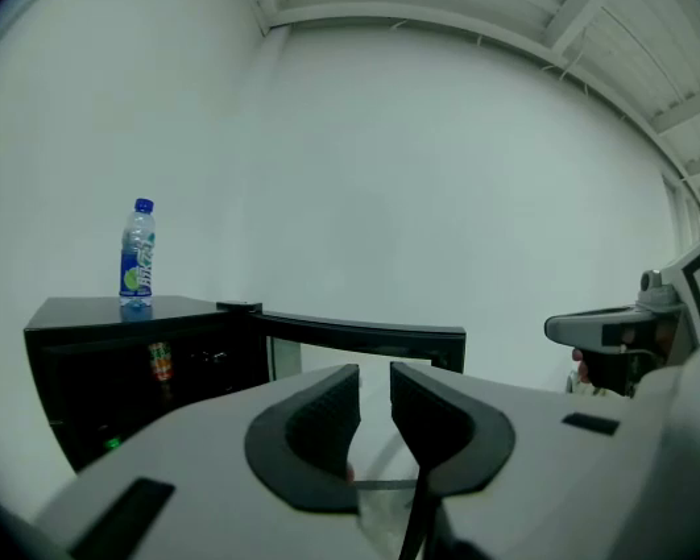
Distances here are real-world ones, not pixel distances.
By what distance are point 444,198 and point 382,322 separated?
0.543 metres

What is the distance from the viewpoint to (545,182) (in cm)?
61.7

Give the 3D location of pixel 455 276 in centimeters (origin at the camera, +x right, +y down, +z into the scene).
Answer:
(40.2, -1.0, 69.7)

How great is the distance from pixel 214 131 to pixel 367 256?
2.875 ft

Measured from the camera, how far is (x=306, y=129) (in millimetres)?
737

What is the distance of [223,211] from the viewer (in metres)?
0.776

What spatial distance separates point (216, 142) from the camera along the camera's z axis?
2.402 ft

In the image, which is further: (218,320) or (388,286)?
(388,286)

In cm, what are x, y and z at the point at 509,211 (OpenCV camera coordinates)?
(67.0, -28.1, 65.4)

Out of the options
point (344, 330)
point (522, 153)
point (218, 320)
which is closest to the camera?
point (344, 330)

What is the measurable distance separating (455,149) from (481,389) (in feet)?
3.061

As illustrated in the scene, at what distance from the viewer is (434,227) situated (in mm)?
698

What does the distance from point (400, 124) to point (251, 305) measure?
34.76 inches

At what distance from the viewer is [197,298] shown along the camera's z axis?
766 mm

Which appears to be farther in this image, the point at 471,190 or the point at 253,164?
the point at 253,164

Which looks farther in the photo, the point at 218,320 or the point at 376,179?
the point at 376,179

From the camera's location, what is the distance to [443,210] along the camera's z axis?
69.0 centimetres

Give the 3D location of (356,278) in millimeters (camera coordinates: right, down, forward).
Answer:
(24, -5, 739)

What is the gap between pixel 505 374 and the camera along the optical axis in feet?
2.255

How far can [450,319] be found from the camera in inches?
27.80

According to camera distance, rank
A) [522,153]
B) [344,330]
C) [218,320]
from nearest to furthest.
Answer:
[344,330] → [218,320] → [522,153]

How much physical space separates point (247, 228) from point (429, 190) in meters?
0.762

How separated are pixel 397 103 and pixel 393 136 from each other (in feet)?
0.654
